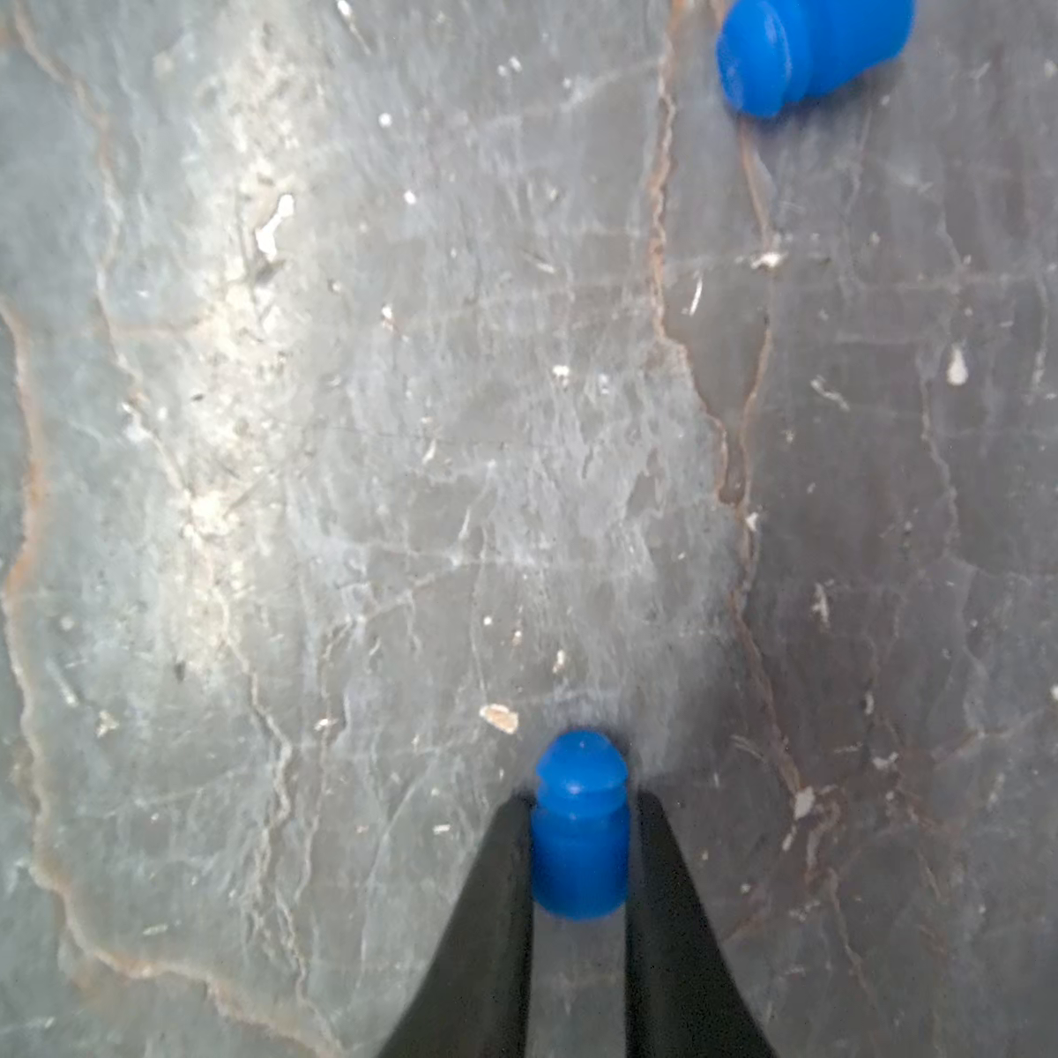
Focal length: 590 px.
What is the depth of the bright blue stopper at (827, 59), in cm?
8.1
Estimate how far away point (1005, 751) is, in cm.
10.5
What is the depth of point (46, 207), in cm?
7.9
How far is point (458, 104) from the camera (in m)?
0.081
